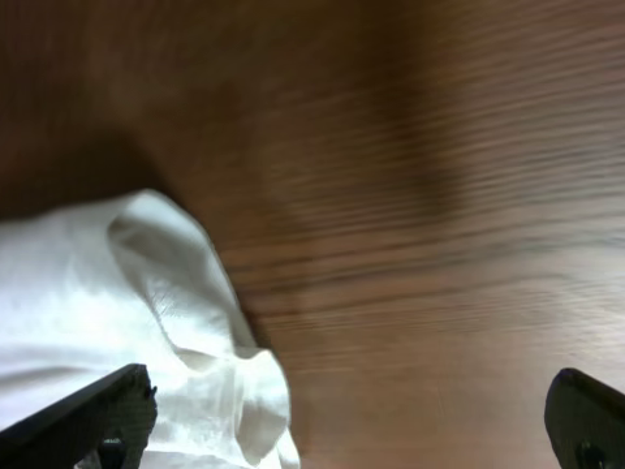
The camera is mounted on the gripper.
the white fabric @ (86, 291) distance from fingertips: 10.1 cm.
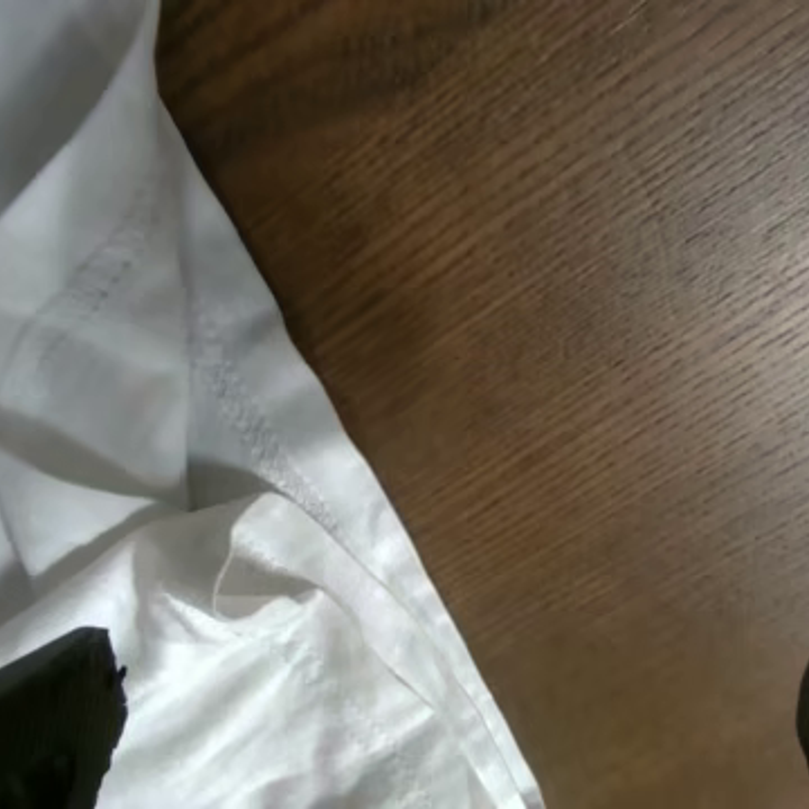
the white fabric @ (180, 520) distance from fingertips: 8.1 cm.
